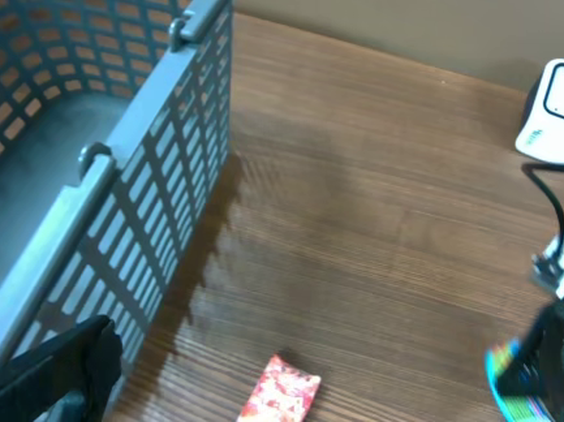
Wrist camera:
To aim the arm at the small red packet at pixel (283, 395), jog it 0.042 m left and 0.253 m down.
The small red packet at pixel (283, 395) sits 0.369 m from the camera.
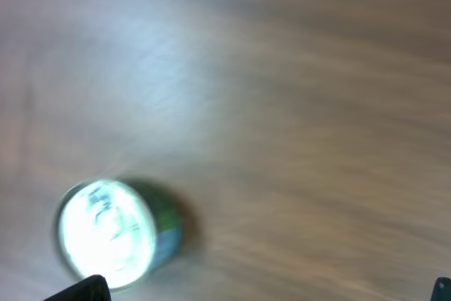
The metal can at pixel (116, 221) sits 0.210 m from the camera.
